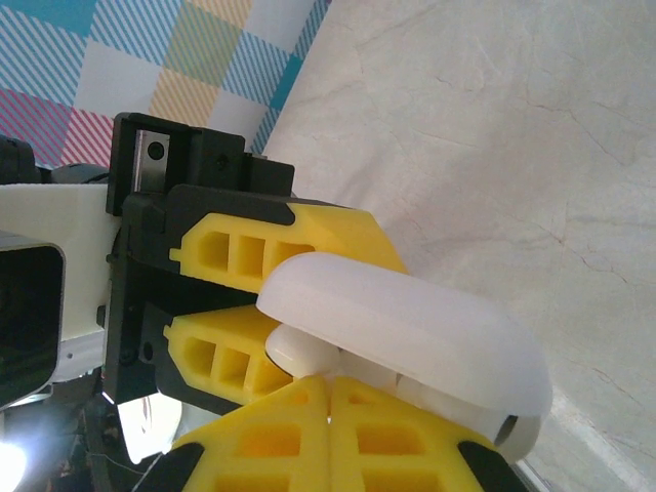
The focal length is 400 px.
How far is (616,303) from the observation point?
28.1 centimetres

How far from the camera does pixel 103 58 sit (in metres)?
0.49

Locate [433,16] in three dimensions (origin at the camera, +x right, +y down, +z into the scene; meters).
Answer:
(0.114, -0.239, 0.415)

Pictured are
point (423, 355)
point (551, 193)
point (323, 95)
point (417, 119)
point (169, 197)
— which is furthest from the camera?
point (323, 95)

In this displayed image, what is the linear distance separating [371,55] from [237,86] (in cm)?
22.5

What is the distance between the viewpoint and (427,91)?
413mm

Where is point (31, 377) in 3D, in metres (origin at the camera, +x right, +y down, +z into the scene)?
(-0.076, 0.034, 0.104)

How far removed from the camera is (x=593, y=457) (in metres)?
0.28

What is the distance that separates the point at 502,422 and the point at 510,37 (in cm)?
38.1

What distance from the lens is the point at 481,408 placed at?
6.8cm

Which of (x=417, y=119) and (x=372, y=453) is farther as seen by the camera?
(x=417, y=119)

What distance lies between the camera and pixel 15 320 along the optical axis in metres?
0.10

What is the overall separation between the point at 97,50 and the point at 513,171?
0.49m

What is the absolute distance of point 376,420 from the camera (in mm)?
70

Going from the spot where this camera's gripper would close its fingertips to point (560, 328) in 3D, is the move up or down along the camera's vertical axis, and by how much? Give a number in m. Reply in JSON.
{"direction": "down", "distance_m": 0.027}

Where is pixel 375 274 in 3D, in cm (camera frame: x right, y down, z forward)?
(1.0, 0.5, 7.8)

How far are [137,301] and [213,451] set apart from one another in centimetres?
8.1

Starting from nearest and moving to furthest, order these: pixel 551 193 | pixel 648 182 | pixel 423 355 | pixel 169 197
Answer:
pixel 423 355 < pixel 169 197 < pixel 648 182 < pixel 551 193

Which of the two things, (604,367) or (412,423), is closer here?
(412,423)

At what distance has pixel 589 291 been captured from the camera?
294 millimetres

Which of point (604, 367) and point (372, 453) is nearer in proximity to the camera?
point (372, 453)

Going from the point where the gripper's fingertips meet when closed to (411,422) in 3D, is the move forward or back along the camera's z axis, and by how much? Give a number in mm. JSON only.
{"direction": "back", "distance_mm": 23}

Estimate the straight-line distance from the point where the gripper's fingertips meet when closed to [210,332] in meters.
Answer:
0.04

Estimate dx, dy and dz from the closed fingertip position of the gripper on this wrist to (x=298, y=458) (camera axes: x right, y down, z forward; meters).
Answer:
(-0.005, -0.004, -0.034)

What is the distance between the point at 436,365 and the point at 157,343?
3.56 inches

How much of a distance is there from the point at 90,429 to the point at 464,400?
3.60 m

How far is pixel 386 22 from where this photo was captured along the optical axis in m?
0.46
